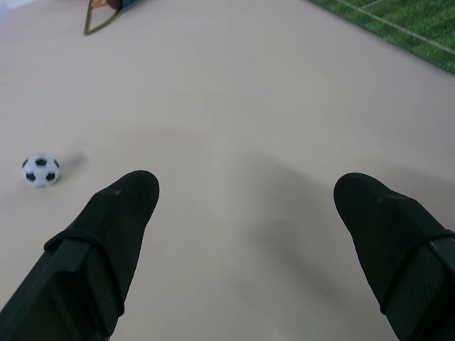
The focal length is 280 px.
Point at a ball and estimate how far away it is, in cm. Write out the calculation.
Location: (40, 168)
Edges: (22, 171), (60, 171)
Span in pixels = 60 - 22 = 38 px
True span ≈ 2.7 cm
Distance = focal length * true span / span in pixels = 280 * 2.7 / 38 = 19.9 cm
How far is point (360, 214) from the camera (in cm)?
8.8
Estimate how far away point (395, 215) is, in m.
0.071
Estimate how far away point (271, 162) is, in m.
0.152
